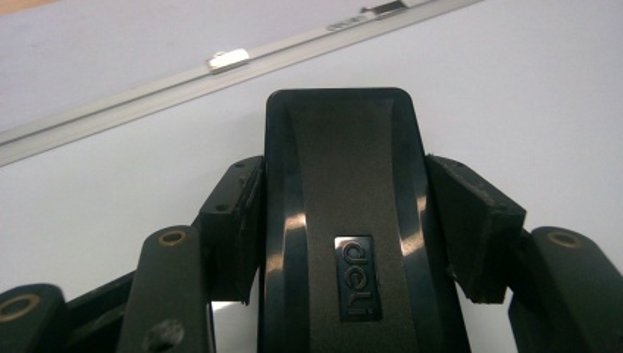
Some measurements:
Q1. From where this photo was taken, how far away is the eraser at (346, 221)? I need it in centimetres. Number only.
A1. 8.2

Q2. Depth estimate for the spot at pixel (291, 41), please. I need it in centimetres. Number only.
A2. 16.0

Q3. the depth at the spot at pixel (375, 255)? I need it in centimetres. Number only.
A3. 7.7

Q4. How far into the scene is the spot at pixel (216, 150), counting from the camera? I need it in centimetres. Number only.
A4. 13.3

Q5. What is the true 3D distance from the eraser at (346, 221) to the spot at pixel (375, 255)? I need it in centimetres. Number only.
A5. 1.1

